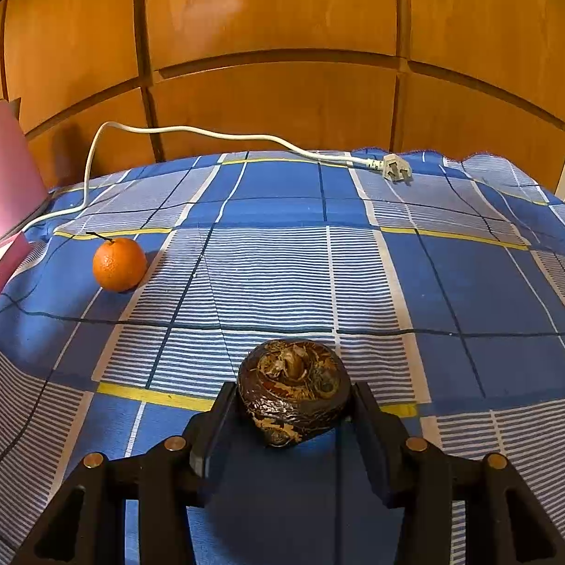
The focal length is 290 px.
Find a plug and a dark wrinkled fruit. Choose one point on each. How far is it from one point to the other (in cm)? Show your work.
Plug: at (397, 170), depth ~ 29.0 cm
Dark wrinkled fruit: at (294, 383), depth ~ 10.3 cm
Gap across the image ~ 22.8 cm
Depth gap = 29.0 - 10.3 = 18.7 cm
Distance = sqrt(gap across the image**2 + depth gap**2) = sqrt(22.8**2 + 18.7**2) = 29.5 cm
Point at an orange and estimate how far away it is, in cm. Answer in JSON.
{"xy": [119, 262], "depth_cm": 16.1}
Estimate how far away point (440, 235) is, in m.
0.217
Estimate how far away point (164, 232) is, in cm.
22.8
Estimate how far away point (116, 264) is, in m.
0.161
